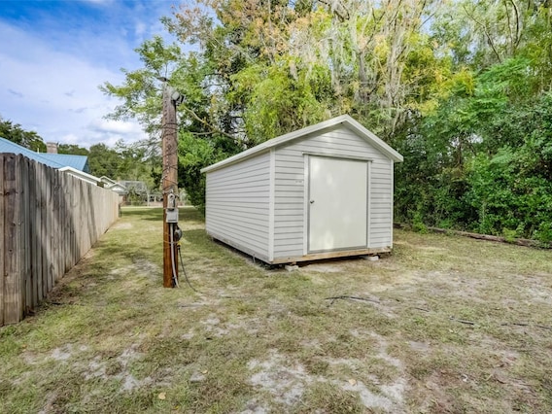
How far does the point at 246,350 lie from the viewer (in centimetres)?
224

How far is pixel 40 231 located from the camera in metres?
3.12

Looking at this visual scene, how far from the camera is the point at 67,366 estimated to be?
2.00m

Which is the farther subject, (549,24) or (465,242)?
(549,24)

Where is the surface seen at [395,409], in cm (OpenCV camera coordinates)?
(67, 113, 163)

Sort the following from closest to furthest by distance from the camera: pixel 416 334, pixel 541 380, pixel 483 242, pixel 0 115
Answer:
pixel 541 380
pixel 416 334
pixel 483 242
pixel 0 115

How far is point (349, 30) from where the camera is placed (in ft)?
26.7

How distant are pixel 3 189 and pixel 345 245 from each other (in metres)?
4.64

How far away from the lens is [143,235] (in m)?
8.67

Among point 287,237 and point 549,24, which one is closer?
point 287,237

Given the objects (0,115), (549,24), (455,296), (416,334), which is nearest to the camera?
(416,334)

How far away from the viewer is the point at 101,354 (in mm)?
2161

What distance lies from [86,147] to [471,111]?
5863 cm

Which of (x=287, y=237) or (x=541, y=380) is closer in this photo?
(x=541, y=380)

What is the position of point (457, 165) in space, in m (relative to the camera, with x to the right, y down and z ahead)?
(5.38, -1.23, 8.67)

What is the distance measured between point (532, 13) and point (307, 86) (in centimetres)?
937

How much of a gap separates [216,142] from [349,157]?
9.49 metres

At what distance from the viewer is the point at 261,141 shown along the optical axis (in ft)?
36.6

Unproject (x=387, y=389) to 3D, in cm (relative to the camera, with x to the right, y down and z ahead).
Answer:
(69, 113, 181)

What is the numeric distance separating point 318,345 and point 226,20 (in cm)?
1220

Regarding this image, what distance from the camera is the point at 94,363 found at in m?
2.04

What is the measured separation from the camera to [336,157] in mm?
5137

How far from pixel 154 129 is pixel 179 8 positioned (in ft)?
17.9
